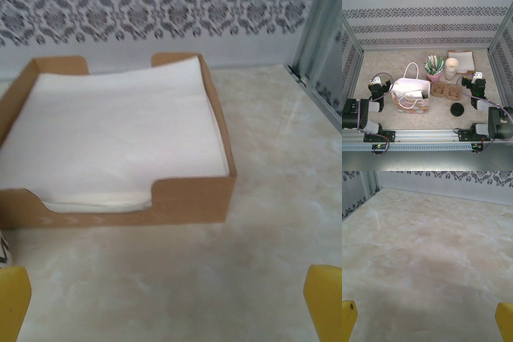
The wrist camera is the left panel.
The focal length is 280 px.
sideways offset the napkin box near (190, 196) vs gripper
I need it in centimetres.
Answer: 1.8 centimetres to the right
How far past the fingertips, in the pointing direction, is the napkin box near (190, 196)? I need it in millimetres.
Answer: 114 millimetres
